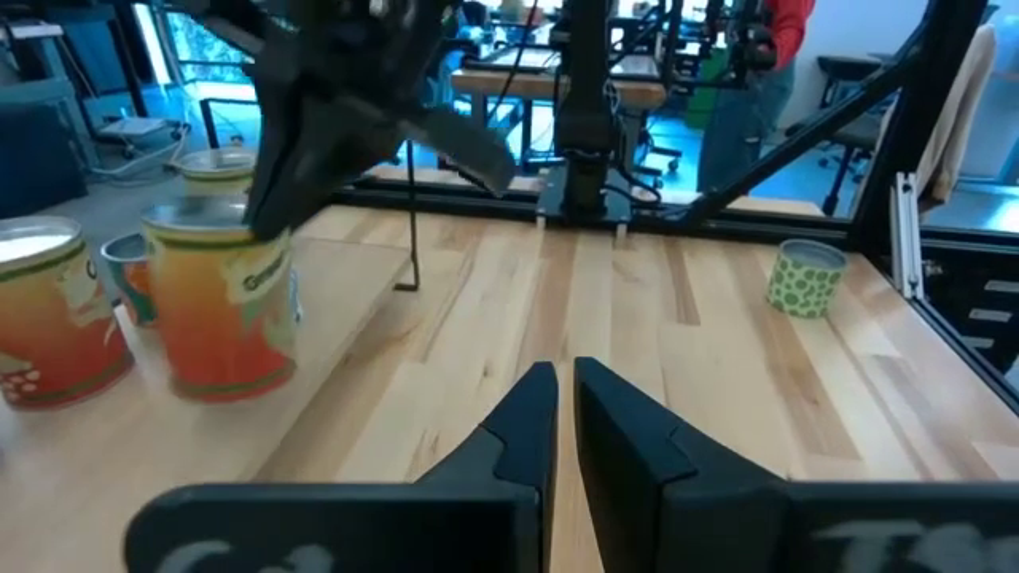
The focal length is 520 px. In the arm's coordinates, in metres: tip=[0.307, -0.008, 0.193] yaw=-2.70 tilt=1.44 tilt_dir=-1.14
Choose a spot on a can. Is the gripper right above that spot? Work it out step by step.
Can: pixel (66, 355)
Spot straight below the gripper: below the picture
Error right in the picture ≈ -0.276 m
Error up in the picture ≈ 0.168 m
Picture right, in the arm's axes = (cos(yaw), sin(yaw)) = (cos(-2.70), sin(-2.70)) = (-0.904, -0.427)
Picture up, in the arm's axes = (-sin(yaw), cos(yaw)) = (0.427, -0.904)
Move = error right · picture right + error up · picture up = -0.276 · (-0.904, -0.427) + 0.168 · (0.427, -0.904) = (0.321, -0.034) m
New position = tip + move = (0.307, -0.008) + (0.321, -0.034) = (0.628, -0.042) m
Length of the move = √(0.321² + (-0.034)²) = 0.323 m
Lined up (within 0.02 m)? 0.323 ≥ 0.02, so no
